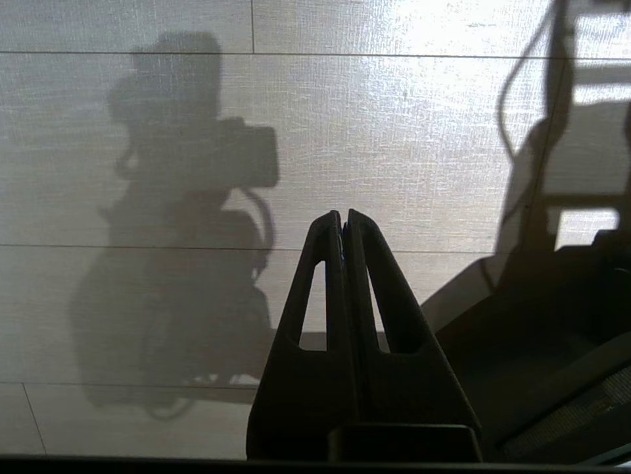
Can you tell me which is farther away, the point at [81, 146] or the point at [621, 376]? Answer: The point at [81, 146]
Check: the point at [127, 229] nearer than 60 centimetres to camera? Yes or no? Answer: Yes
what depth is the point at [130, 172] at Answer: 42.5 centimetres
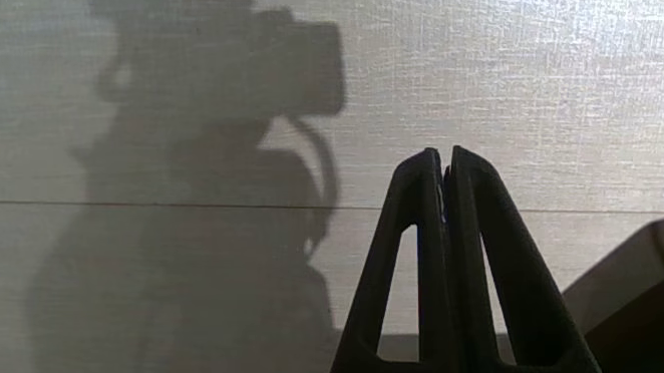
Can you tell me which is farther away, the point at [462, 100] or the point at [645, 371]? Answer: The point at [645, 371]
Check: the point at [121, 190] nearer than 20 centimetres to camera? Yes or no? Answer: No
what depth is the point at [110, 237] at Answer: 48.9 centimetres
